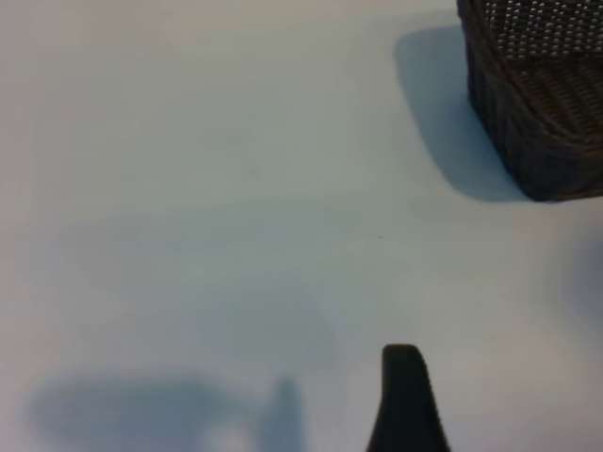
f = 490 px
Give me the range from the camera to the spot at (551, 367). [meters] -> It's roughly 0.321 m from the lens.
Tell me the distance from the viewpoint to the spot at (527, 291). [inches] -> 13.9 in or so.
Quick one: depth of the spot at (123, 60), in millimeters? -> Its depth is about 480 mm.
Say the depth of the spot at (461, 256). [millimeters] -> Looks like 370 mm.
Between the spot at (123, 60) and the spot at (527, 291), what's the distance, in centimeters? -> That's roughly 41.6 cm.
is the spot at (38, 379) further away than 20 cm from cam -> Yes.
